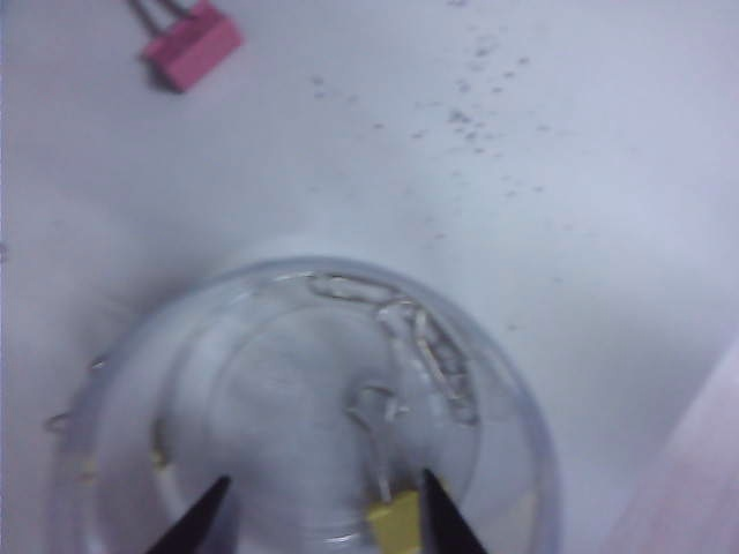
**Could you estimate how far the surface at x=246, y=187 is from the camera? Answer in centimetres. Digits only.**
16.5

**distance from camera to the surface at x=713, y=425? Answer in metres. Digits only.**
0.172

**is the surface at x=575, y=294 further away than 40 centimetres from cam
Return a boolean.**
false

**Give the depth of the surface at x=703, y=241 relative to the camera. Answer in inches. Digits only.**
6.8

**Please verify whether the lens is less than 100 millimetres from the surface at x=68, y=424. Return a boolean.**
false

